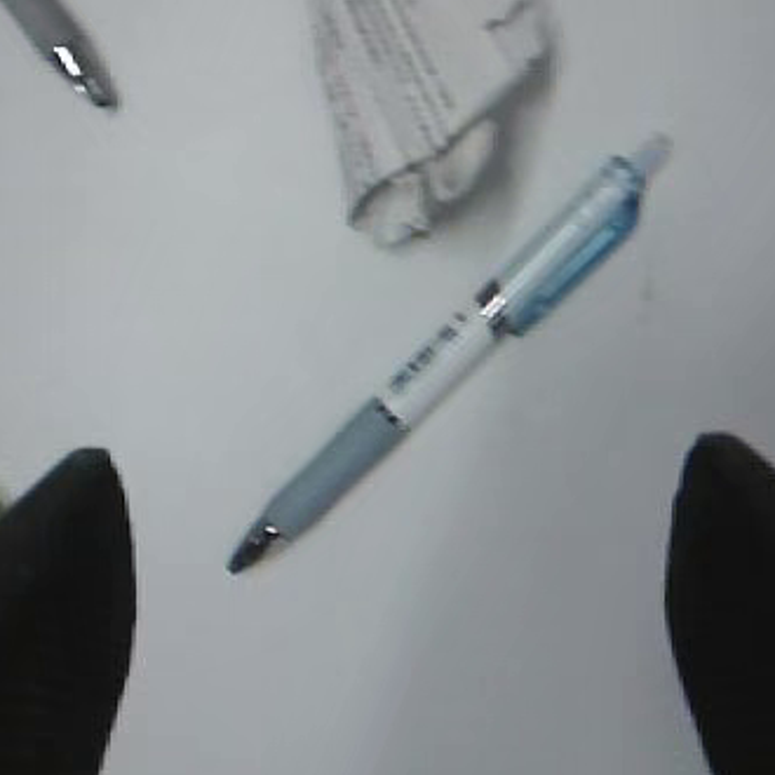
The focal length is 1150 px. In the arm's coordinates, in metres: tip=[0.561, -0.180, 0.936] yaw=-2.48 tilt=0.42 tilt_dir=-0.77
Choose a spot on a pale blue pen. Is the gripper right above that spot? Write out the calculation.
Pale blue pen: pixel (595, 221)
Where the gripper would land: (433, 396)
Error right in the picture ≈ 0.038 m
Error up in the picture ≈ 0.041 m
Picture right, in the arm's axes = (cos(yaw), sin(yaw)) = (cos(-2.48), sin(-2.48)) = (-0.789, -0.614)
Picture up, in the arm's axes = (-sin(yaw), cos(yaw)) = (0.614, -0.789)
Move = error right × picture right + error up × picture up = 0.038 × (-0.789, -0.614) + 0.041 × (0.614, -0.789) = (-0.005, -0.056) m
New position = tip + move = (0.561, -0.180) + (-0.005, -0.056) = (0.556, -0.236) m
Distance to move = √((-0.005)² + (-0.056)²) = 0.056 m
Lined up (within 0.02 m)? 0.056 ≥ 0.02, so no
